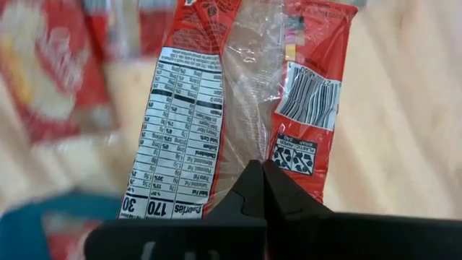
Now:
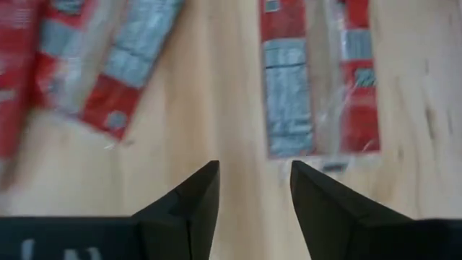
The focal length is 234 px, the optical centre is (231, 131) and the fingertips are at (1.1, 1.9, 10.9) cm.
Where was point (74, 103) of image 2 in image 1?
[132, 45]
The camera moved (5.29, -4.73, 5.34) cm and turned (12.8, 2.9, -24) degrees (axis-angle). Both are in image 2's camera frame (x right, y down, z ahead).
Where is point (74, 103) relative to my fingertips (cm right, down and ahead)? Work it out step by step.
Same point in image 1: (132, 45)
Lens distortion: small
With the camera's turn undone = (132, 45) rotated by (-12.8, -2.9, 24) degrees = (157, 66)
Parallax in x = 157 - 74 = 83 px
Pixels from centre = 157 - 231 = -74 px
Depth = (focal length × move right - pixels from centre × move ahead) / parallax = (234 × 5.29 - (-74) × 5.34) / 83 = (1237.86 - (-395.16)) / 83 = 1633.02 / 83 = 19.7 cm
Right of the camera = (x - centre x) × depth / focal length = (74 - 231) × 19.7 / 234 = -13.2 cm
Down from the camera = (y - centre y) × depth / focal length = (103 - 131) × 19.7 / 234 = -2.4 cm
Offset = (right, down, depth) - fingertips = (-13.2, -2.4, 19.7) - (1.1, 1.9, 10.9) = (-14.3, -4.3, 8.8) cm
Between the fingers? no
